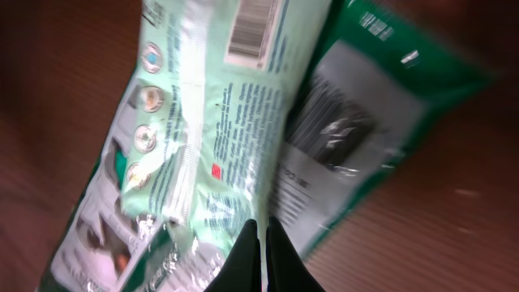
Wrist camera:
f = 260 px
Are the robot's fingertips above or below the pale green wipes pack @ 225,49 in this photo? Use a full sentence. In the photo, the robot's fingertips are below the pale green wipes pack @ 225,49.
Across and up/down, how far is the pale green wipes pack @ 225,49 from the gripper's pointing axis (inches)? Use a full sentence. The alignment correction needed for the pale green wipes pack @ 225,49 in the gripper's own frame is 0.5 in left and 2.5 in up.
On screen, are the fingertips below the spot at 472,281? No.
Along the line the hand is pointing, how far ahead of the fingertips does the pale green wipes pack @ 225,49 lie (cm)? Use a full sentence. The approach-axis offset between the TCP and the pale green wipes pack @ 225,49 is 3.6 cm.
